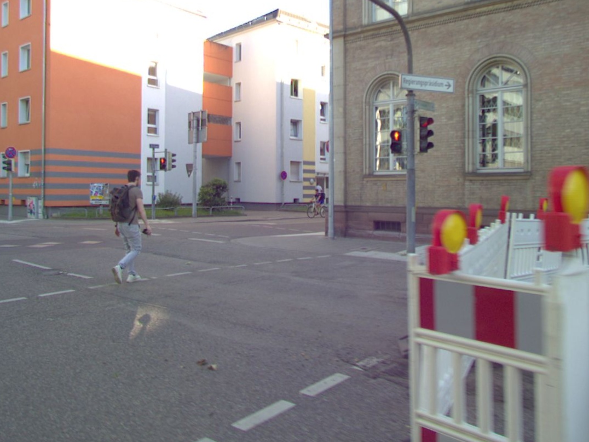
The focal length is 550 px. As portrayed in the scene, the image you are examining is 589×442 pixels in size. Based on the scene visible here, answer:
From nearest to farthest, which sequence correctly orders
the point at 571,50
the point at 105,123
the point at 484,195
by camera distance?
1. the point at 571,50
2. the point at 484,195
3. the point at 105,123

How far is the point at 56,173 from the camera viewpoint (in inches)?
1049

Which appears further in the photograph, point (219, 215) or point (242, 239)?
point (219, 215)

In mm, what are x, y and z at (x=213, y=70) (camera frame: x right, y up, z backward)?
(-5543, 10078, -36747)

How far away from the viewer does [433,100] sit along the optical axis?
14.4 metres

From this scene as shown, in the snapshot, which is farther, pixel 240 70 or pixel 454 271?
pixel 240 70

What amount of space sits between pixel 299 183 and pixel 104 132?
13.9 m

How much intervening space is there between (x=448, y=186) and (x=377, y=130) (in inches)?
111

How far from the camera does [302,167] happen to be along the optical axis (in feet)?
122

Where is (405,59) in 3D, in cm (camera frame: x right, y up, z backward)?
(306, 432, -1483)

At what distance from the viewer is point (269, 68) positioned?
3549 centimetres

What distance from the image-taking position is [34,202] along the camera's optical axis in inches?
1065

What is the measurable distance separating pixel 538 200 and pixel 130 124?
905 inches

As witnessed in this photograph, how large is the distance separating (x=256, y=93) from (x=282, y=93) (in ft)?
6.70

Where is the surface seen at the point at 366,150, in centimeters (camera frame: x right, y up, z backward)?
(208, 197, -1573)

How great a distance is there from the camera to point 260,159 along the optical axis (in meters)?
36.4

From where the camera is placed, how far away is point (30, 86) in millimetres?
27468

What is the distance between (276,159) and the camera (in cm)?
3543

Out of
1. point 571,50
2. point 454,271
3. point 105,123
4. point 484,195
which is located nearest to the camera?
point 454,271

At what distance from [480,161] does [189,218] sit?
56.2 feet

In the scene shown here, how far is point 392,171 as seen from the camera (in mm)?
16432

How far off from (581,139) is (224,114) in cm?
2835
